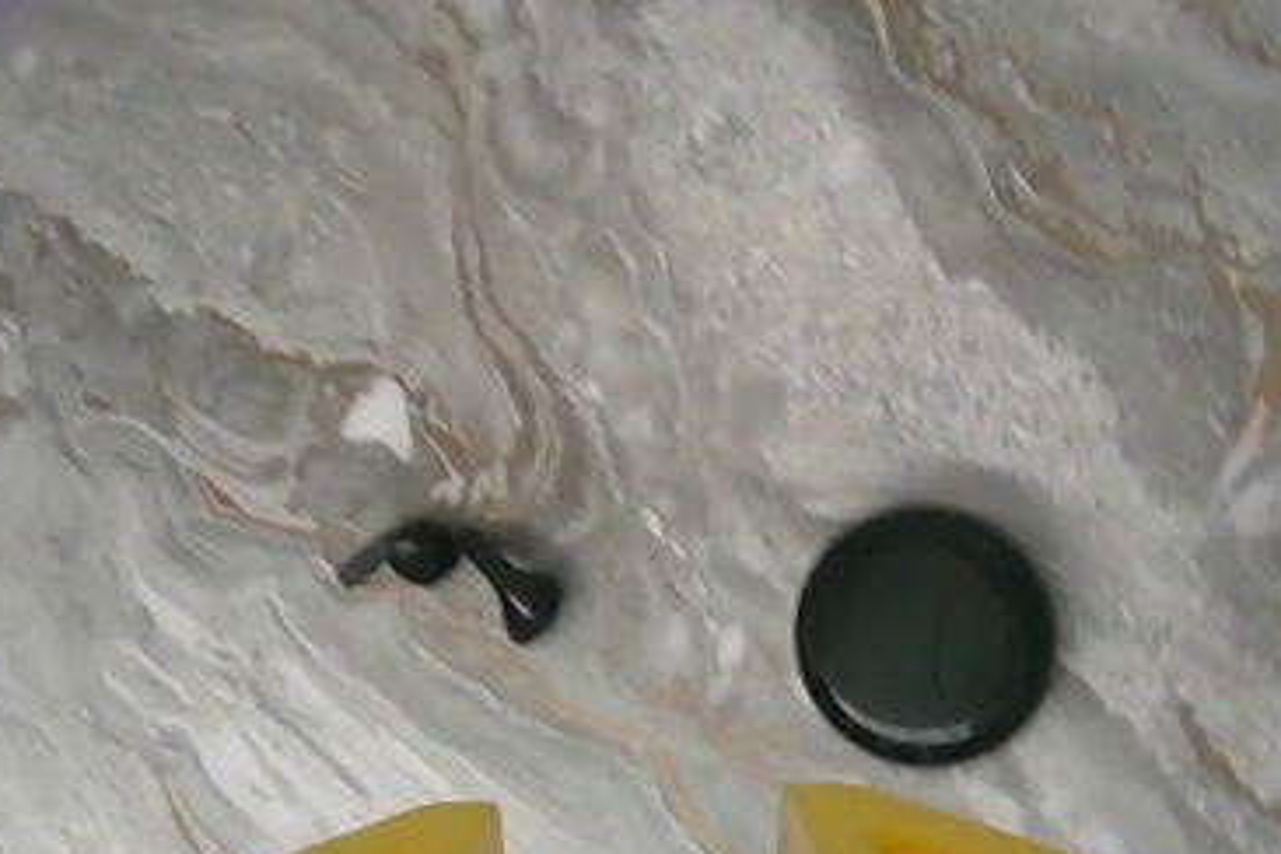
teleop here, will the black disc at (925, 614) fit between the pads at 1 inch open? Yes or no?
no
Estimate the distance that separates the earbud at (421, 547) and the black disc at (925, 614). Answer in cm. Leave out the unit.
12
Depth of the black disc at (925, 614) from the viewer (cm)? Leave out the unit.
25
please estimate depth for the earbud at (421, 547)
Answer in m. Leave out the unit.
0.31
